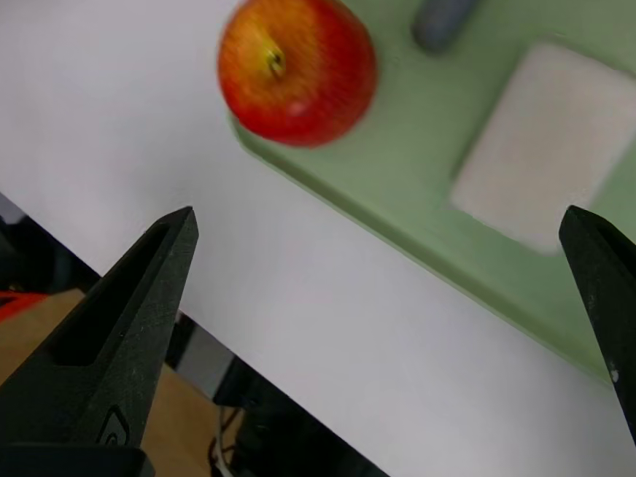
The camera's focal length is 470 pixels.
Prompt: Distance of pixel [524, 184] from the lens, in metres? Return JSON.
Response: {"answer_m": 0.219}

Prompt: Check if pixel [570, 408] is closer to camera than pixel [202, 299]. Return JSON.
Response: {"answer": true}

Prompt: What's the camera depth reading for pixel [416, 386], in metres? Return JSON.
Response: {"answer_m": 0.292}

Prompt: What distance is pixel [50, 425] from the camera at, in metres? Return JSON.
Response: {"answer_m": 0.064}

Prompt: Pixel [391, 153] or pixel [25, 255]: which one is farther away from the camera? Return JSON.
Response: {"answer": "pixel [25, 255]"}

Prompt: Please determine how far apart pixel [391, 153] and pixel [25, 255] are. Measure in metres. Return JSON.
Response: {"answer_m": 0.338}

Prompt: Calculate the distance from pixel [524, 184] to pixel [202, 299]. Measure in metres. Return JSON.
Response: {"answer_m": 0.240}

